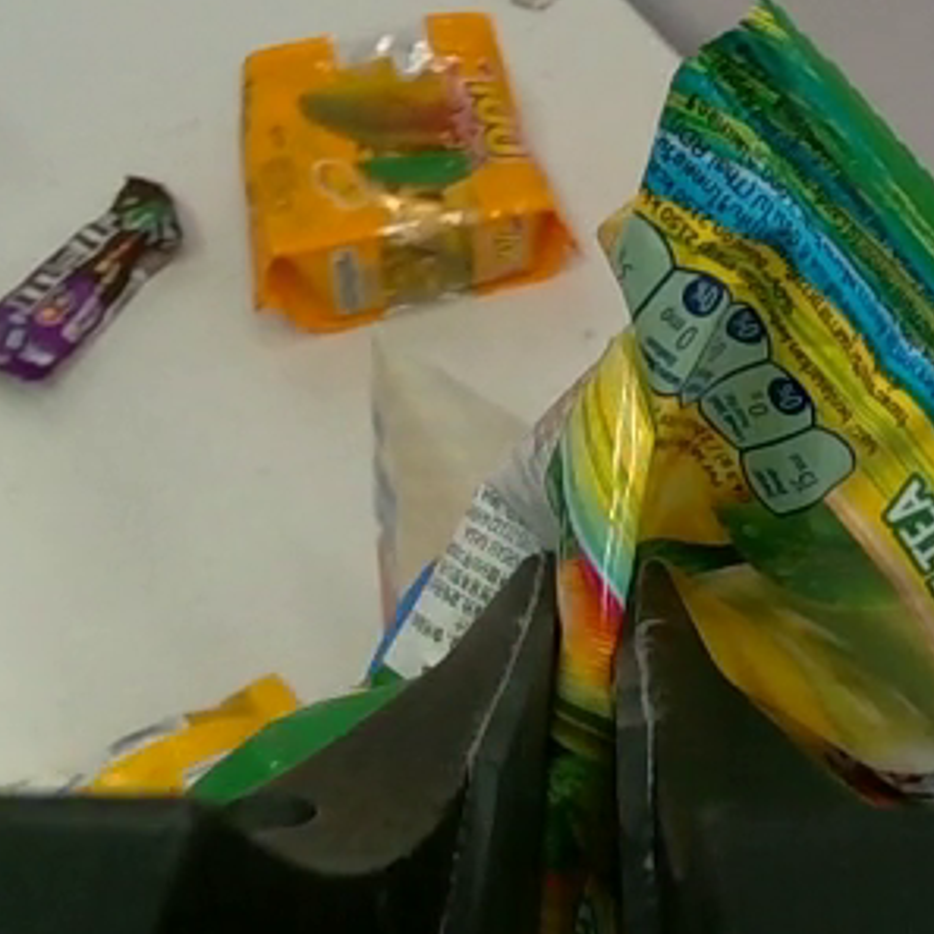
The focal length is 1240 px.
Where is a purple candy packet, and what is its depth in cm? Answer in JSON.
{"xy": [58, 309], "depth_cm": 61.6}
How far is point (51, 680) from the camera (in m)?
0.54
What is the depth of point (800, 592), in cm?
14.6
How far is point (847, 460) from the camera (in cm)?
13.3
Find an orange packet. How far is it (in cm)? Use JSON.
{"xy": [400, 190], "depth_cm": 61.1}
